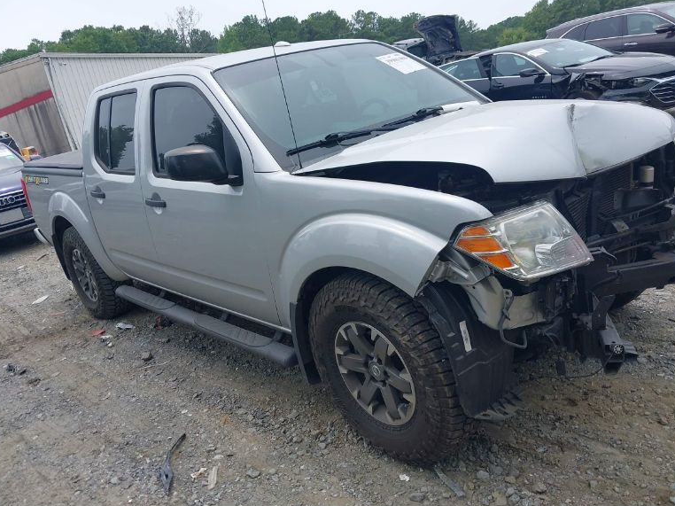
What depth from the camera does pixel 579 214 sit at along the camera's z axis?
2700 mm

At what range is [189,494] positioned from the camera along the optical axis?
9.42ft

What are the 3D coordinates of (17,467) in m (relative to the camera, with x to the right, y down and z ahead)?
(-1.80, 1.20, 3.30)

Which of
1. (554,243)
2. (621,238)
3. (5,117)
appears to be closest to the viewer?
(554,243)

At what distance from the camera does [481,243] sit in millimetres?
2221

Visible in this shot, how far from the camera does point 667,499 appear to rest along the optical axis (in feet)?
7.85

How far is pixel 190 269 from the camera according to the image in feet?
12.2

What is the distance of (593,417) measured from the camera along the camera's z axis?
2.93 meters

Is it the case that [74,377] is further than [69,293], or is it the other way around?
[69,293]

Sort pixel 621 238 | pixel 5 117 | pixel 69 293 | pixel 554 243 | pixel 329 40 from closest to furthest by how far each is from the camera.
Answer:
pixel 554 243
pixel 621 238
pixel 329 40
pixel 69 293
pixel 5 117

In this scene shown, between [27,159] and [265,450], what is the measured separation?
11205 mm

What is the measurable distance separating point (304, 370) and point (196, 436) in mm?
806

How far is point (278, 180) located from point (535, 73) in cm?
749

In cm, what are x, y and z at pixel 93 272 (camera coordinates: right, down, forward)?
(-211, 17, 506)

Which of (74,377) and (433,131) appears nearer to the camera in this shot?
(433,131)

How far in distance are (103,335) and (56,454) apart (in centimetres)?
176

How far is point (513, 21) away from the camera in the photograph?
6630 cm

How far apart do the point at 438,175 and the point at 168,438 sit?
2.10 metres

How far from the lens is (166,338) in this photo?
474cm

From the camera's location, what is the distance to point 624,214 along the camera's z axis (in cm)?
282

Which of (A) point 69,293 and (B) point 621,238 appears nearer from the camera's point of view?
(B) point 621,238

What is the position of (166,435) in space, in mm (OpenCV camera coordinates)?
(-985, 1048, 3399)

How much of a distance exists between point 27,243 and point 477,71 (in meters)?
8.09
